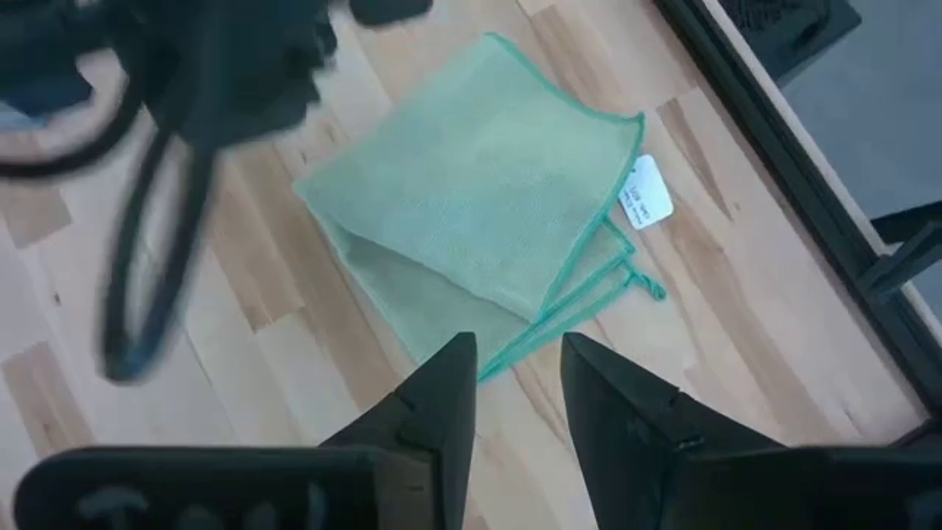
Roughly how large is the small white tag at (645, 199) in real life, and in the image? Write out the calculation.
Real size ≈ 4.5 cm
Edges: (632, 169), (656, 223)
Size in the image = √((656 - 632)² + (223 - 169)²) = 59 px
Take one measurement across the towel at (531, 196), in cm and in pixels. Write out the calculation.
Real size ≈ 24.8 cm
Edges: (377, 307), (642, 117)
Size in the image = √((642 - 377)² + (307 - 117)²) = 326 px
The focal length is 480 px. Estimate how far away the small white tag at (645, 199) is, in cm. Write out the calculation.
Distance = focal length × real size / size in the image = 480 × 4.5 / 59 = 36.6 cm
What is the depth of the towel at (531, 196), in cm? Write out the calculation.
Distance = focal length × real size / size in the image = 480 × 24.8 / 326 = 36.5 cm
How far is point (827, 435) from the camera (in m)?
0.338
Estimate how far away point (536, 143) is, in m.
0.368
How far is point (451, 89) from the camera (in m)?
0.378
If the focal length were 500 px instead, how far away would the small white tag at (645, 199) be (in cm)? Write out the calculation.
Distance = focal length × real size / size in the image = 500 × 4.5 / 59 = 38.1 cm
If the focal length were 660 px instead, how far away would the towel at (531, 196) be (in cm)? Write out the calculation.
Distance = focal length × real size / size in the image = 660 × 24.8 / 326 = 50.2 cm
